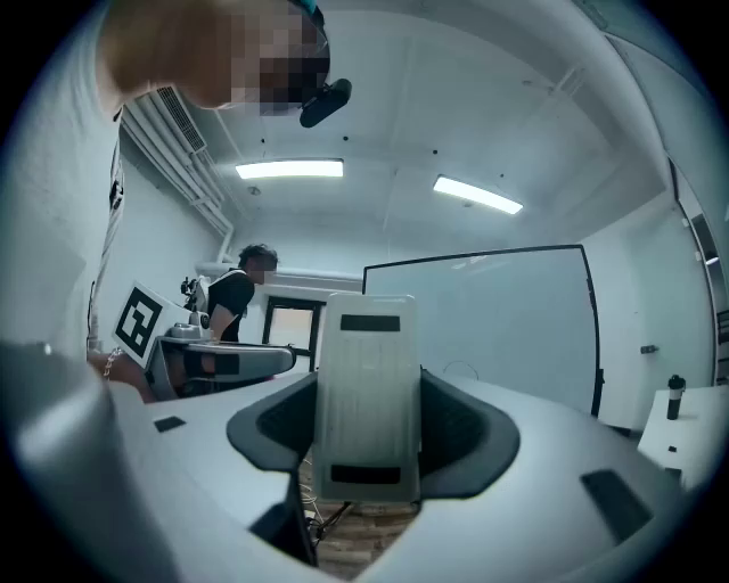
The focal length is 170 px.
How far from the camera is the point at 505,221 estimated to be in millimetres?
2275

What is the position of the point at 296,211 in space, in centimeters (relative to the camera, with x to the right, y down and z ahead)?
(-120.7, -135.2, 264.0)

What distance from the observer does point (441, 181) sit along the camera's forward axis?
1.489m

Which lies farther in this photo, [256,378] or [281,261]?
[281,261]

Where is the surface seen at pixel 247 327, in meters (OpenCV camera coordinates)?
(-1.952, 0.590, 2.434)

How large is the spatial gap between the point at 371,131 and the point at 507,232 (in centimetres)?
269.6

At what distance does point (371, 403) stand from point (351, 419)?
0.047 feet

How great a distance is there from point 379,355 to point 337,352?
0.021m

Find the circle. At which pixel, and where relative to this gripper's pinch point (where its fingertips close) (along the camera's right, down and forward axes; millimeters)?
(463, 371), offset (417, 297, 544)

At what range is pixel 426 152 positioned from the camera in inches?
65.79

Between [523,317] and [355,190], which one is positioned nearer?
[523,317]

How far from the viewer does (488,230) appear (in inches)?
101.35

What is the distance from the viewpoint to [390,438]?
72 mm

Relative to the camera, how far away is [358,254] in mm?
2638

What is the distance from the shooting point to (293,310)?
283.3 centimetres

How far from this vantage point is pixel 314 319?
2.798 metres

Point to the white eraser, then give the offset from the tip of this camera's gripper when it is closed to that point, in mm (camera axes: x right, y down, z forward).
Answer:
(367, 392), offset (7, -3, -28)

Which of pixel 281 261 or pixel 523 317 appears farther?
pixel 281 261

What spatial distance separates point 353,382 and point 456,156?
254.0 centimetres
